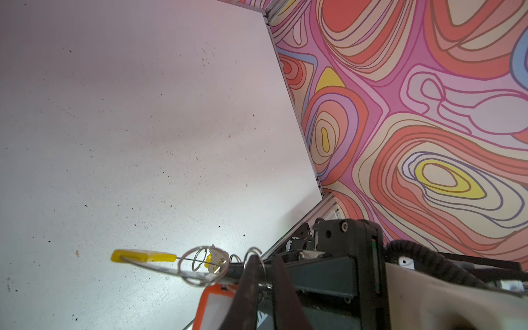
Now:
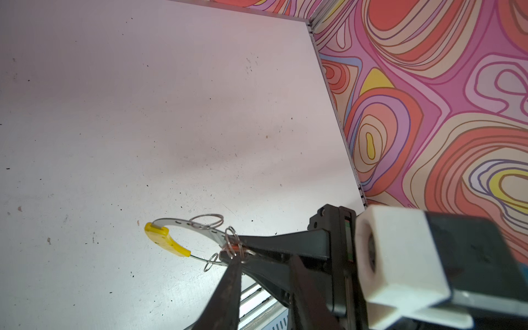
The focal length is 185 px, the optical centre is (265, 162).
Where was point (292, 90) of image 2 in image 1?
[253, 85]
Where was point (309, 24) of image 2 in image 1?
[266, 15]
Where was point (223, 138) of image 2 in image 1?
[181, 140]
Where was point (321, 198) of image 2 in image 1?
[285, 194]
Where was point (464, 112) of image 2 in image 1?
[399, 112]
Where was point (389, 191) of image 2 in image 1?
[341, 180]
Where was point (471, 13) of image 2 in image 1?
[405, 27]
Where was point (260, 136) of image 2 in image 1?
[222, 135]
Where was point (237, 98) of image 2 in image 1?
[194, 94]
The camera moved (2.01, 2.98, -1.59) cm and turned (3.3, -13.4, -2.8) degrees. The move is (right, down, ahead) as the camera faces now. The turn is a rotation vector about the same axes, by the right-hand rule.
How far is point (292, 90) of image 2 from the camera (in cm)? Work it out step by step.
Match in image 1: (253, 85)
Lens distortion: small, but non-square pixels can throw off triangulation
Estimated depth ≈ 62.3 cm
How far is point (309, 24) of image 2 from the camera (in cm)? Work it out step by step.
Match in image 1: (266, 15)
Lens distortion: small, but non-square pixels can throw off triangulation
Estimated depth ≈ 75.8 cm
